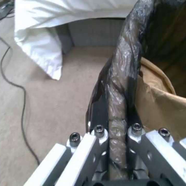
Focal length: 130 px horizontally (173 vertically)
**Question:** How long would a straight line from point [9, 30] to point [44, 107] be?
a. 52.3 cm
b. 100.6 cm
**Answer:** b. 100.6 cm

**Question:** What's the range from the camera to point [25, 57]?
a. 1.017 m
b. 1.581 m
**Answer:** a. 1.017 m

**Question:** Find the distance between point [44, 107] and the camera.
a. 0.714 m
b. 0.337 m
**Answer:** a. 0.714 m

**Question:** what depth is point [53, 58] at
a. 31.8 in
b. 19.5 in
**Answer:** a. 31.8 in

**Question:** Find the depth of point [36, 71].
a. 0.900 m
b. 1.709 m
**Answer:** a. 0.900 m

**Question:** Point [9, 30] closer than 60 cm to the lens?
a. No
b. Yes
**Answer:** a. No

